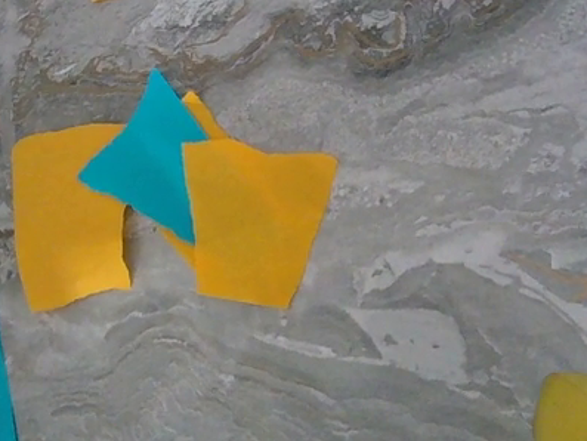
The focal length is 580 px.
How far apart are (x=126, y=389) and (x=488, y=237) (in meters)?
0.124

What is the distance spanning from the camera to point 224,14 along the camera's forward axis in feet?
0.680

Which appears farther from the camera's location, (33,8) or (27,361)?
(33,8)

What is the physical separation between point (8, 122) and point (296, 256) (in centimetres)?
12.7

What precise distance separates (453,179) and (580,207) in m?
0.036

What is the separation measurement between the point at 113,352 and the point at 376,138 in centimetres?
11.3

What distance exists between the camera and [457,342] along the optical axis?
0.174m

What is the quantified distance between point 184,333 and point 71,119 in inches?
3.63

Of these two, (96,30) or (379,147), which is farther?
(96,30)

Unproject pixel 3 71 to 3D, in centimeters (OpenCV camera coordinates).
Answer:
(-11.7, -6.0, 22.1)

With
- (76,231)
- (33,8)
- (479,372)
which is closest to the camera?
(479,372)

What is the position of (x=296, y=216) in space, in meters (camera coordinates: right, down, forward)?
(0.001, -0.001, 0.188)

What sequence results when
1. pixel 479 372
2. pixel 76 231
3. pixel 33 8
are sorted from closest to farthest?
pixel 479 372
pixel 76 231
pixel 33 8

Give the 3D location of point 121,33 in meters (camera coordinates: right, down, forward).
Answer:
(-0.066, -0.072, 0.214)

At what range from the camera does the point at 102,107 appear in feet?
0.688

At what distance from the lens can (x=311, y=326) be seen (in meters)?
0.182

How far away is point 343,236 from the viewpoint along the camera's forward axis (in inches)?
7.29

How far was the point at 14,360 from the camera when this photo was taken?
19.8 cm

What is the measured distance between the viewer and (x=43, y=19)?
0.222 metres

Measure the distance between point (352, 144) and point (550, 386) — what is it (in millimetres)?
110

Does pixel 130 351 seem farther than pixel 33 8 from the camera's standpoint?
No

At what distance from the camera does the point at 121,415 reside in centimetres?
18.8

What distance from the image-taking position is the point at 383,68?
0.632 ft
